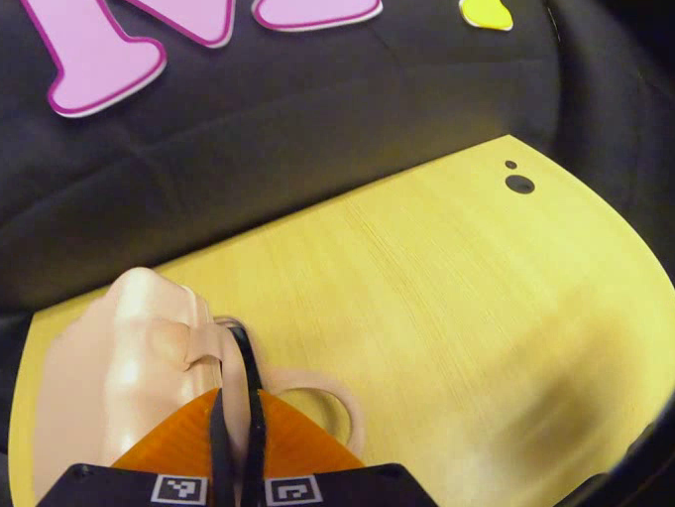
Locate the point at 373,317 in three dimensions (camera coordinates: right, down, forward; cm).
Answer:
(4.8, 9.2, 40.4)

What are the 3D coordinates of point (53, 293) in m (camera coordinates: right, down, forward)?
(-0.469, 0.081, 0.381)

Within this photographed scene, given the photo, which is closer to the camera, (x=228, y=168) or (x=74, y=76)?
(x=74, y=76)

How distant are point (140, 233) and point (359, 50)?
39.9 cm

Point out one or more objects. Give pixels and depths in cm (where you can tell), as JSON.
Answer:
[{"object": "pink suitcase", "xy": [122, 364]}, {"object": "light wooden table", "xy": [459, 304], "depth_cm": 40.0}]

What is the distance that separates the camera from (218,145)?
33.1 cm

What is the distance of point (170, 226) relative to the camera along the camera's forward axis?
1.297ft

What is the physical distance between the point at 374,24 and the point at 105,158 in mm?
363

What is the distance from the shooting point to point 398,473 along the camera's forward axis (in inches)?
2.89

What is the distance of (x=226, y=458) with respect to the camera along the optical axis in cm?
7.7

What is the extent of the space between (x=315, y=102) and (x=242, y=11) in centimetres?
15.5

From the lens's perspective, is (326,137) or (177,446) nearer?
(177,446)

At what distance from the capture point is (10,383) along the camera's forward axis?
407 mm

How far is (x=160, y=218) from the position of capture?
373 mm

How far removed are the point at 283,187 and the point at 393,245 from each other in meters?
0.186

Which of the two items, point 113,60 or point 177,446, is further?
point 113,60

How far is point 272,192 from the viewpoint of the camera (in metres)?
0.436

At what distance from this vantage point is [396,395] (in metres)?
0.331
